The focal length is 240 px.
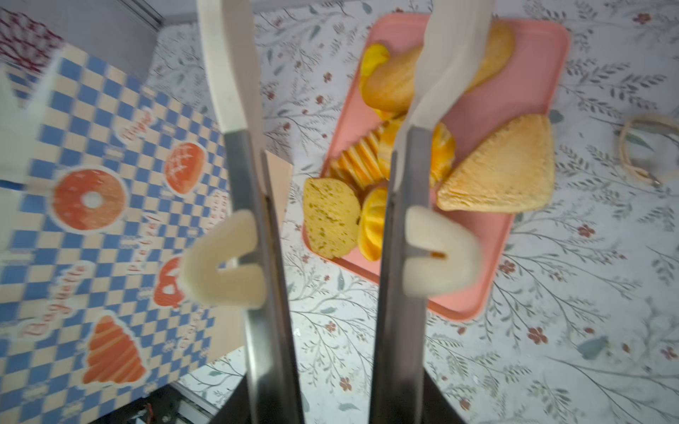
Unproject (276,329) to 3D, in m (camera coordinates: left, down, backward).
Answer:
(0.015, 0.027, -0.056)

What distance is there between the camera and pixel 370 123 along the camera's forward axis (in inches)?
14.76

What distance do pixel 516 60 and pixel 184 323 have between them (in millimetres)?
519

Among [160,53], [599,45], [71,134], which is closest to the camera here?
[71,134]

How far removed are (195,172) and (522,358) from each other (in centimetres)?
42.5

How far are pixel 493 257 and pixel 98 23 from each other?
3.020ft

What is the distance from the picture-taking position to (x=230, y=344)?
0.335 meters

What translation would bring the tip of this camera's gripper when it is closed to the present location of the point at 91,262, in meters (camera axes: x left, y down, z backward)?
(0.201, -0.007, -0.100)

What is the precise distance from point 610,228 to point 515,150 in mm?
135

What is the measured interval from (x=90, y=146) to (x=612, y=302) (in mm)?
520

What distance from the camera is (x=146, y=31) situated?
641mm

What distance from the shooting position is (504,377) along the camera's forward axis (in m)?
0.281

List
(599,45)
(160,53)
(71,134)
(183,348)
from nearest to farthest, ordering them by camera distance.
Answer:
(71,134), (183,348), (599,45), (160,53)

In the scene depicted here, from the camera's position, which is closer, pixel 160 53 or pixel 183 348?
pixel 183 348

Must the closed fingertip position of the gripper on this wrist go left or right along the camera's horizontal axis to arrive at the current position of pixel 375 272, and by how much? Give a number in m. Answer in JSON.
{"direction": "right", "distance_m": 0.056}

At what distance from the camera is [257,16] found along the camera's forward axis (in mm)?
496

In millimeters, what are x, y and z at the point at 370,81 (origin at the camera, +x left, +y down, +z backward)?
(-43, -153, -310)

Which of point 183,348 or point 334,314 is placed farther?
point 334,314

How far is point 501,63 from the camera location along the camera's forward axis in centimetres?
30.0

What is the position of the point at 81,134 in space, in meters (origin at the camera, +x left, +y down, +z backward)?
(0.196, -0.051, -0.181)

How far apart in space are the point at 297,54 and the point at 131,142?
1.113 feet

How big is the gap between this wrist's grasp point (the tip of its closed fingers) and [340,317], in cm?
28.1

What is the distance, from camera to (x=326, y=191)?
0.325 meters

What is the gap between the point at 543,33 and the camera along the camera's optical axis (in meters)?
0.309

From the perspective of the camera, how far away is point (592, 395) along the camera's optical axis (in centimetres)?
25.4

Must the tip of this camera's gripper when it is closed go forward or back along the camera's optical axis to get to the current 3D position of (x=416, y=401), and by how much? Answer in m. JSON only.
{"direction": "back", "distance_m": 0.040}
